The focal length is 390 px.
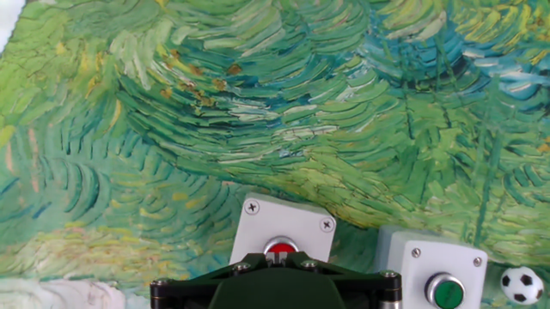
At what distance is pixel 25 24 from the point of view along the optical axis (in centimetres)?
36.5

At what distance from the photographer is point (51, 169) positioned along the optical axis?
0.370 metres

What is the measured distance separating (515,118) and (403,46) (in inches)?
5.27

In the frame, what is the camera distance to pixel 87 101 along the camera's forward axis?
0.371m

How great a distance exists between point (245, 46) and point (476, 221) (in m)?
0.287

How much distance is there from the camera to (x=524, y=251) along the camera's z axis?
0.392m

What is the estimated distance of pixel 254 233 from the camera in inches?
11.74

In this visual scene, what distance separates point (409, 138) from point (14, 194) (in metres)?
0.385

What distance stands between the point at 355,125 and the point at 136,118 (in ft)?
0.697

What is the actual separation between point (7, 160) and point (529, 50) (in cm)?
52.1

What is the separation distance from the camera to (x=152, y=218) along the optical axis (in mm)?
375

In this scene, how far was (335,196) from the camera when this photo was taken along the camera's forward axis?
1.256 feet

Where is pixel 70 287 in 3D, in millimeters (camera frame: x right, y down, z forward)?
(-198, 121, 372)

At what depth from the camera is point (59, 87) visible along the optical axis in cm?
37.0

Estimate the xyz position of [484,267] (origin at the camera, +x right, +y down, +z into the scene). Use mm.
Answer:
(168, 88, 318)

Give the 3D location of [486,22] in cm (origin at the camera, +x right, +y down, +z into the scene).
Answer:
(20.7, -13.7, 38.7)

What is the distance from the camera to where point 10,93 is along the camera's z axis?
0.367 meters

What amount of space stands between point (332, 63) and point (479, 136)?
0.541 feet
